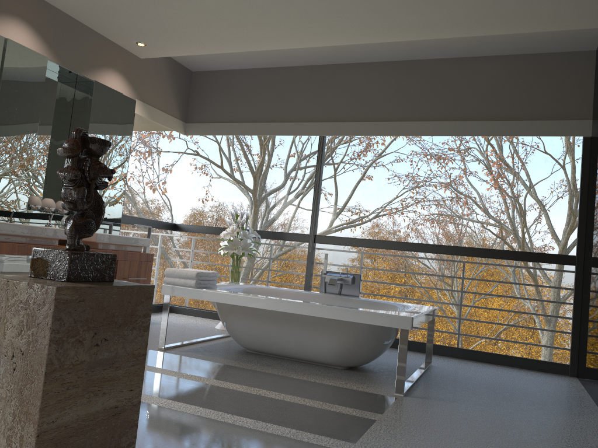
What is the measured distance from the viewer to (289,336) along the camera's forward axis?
3920 millimetres

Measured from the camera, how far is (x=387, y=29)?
434 centimetres

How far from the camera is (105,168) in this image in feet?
4.36

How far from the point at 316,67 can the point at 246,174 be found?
2.86 metres

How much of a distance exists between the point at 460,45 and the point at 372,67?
3.22 feet

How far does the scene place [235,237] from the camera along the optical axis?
5.38m

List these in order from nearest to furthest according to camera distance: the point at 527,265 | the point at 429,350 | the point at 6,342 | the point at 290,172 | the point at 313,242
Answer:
1. the point at 6,342
2. the point at 429,350
3. the point at 313,242
4. the point at 527,265
5. the point at 290,172

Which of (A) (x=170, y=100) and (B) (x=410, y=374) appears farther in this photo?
(A) (x=170, y=100)

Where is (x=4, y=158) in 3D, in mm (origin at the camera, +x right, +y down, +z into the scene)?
(-2355, -480, 4147)

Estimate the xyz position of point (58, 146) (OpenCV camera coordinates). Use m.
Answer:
(-2.28, -0.69, 4.91)

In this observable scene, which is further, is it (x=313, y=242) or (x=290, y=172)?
(x=290, y=172)

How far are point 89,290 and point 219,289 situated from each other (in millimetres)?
3421

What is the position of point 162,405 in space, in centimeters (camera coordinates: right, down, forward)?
(-69, 94, 262)

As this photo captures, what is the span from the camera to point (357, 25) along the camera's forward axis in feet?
14.2

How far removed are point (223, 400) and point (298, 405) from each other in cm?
41

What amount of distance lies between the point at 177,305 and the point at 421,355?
116 inches

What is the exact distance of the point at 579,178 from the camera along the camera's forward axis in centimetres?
675

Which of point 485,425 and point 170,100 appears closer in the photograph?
point 485,425

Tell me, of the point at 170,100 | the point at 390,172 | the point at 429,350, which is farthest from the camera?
the point at 390,172

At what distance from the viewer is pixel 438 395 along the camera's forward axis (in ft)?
11.2

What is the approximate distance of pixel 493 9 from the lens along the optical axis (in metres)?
3.84

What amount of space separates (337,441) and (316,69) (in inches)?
174

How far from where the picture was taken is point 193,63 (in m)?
6.21
